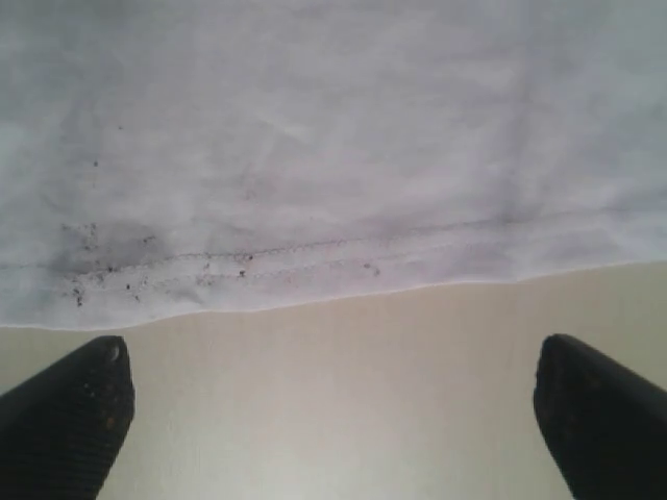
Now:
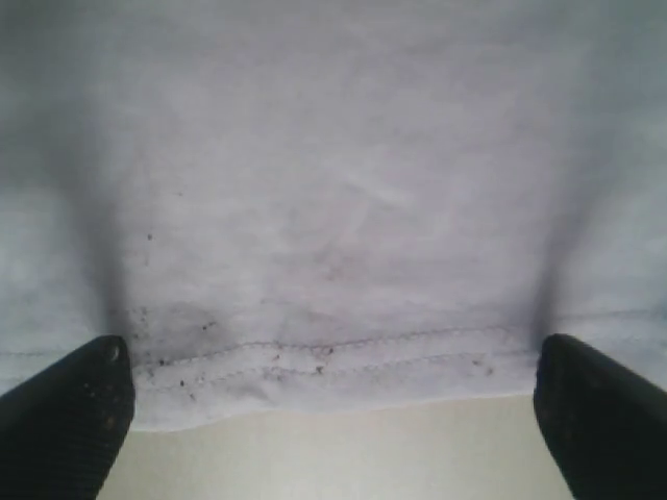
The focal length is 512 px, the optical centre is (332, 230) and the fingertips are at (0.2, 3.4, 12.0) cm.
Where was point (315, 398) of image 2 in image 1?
[239, 297]
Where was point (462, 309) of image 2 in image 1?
[354, 223]
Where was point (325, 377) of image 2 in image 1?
[247, 279]
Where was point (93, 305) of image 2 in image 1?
[49, 223]
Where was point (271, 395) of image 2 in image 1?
[204, 298]
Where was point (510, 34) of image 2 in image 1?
out of view
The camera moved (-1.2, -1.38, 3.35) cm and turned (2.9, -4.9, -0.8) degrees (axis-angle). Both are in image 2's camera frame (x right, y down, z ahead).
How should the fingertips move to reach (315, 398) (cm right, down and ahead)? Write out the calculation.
Same point in image 1: (239, 297)
Lens distortion: small
Corrected for the turn = (239, 297) rotated by (-2.9, 4.9, 0.8) degrees = (282, 322)
Parallax in y = 322 - 398 = -76 px
Pixels from centre = 322 - 230 = 92 px
Depth = (focal length * move down - pixels from centre * move ahead) / parallax = (512 * (-1.38) - 92 * 3.35) / (-76) = (-706.56 - 308.2) / (-76) = -1014.76 / (-76) = 13.4 cm
Right of the camera = (x - centre x) * depth / focal length = (315 - 332) * 13.4 / 512 = -0.4 cm
Down from the camera = (y - centre y) * depth / focal length = (398 - 230) * 13.4 / 512 = 4.4 cm
Offset = (right, down, depth) - fingertips = (-0.4, 4.4, 13.4) - (0.2, 3.4, 12.0) = (-0.6, 1.0, 1.4) cm
Is that point where the fingertips would close? maybe
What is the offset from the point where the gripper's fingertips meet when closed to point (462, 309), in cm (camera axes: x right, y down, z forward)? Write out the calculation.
Same point in image 1: (354, 223)
Lens distortion: small
Corrected for the turn = (354, 223) rotated by (-2.9, 4.9, 0.8) degrees = (398, 250)
Parallax in x = 398 - 462 = -64 px
Pixels from centre = 398 - 332 = 66 px
Depth = (focal length * move right - pixels from centre * move ahead) / parallax = (512 * (-1.2) - 66 * 3.35) / (-64) = (-614.4 - 221.1) / (-64) = -835.5 / (-64) = 13.1 cm
Right of the camera = (x - centre x) * depth / focal length = (462 - 332) * 13.1 / 512 = 3.3 cm
Down from the camera = (y - centre y) * depth / focal length = (309 - 230) * 13.1 / 512 = 2.0 cm
Offset = (right, down, depth) - fingertips = (3.3, 2.0, 13.1) - (0.2, 3.4, 12.0) = (3.1, -1.4, 1.1) cm
Is that point where the fingertips would close? maybe
